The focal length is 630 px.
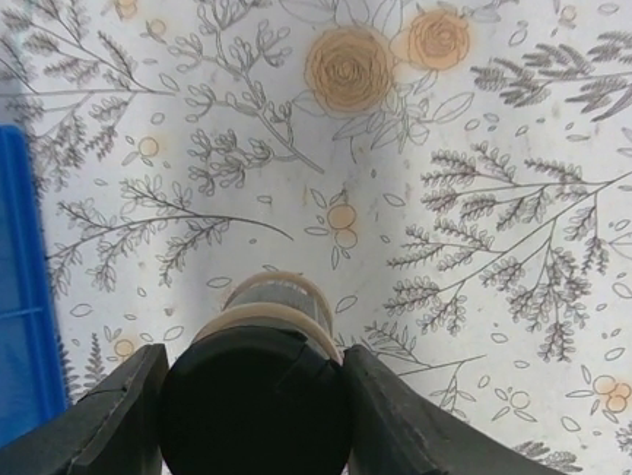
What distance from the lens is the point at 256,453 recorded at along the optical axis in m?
0.12

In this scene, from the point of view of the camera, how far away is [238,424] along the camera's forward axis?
0.12 meters

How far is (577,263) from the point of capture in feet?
0.94

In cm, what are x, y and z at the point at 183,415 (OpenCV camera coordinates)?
(-2.7, 3.6, 12.3)

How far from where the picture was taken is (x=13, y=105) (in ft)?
0.95

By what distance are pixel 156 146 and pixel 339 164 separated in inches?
3.30

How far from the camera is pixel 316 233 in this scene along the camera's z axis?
287mm

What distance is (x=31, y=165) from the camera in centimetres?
28.8

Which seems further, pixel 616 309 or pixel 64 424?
pixel 616 309

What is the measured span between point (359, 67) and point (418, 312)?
0.367ft

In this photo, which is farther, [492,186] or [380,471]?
[492,186]

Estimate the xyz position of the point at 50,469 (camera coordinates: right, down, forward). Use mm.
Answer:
(-32, 28, 73)

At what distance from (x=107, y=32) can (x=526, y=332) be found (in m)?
0.23

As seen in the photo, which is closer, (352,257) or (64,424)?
(64,424)

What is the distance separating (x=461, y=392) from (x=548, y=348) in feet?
0.14

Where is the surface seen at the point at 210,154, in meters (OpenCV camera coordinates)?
(-0.049, -0.038, 0.289)

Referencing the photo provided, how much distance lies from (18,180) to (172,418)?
0.20 metres

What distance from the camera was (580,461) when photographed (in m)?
0.28

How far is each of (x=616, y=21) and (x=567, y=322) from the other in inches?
5.19

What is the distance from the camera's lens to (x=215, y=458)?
12.5 cm

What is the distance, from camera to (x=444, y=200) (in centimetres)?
28.8
